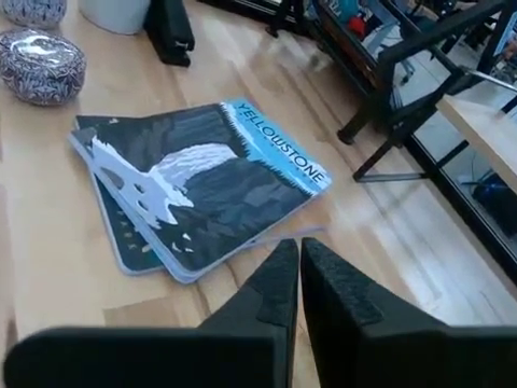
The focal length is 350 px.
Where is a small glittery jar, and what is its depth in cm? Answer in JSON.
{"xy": [40, 60], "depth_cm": 26.8}
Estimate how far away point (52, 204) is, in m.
0.242
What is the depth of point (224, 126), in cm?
36.4
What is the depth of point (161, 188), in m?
0.275
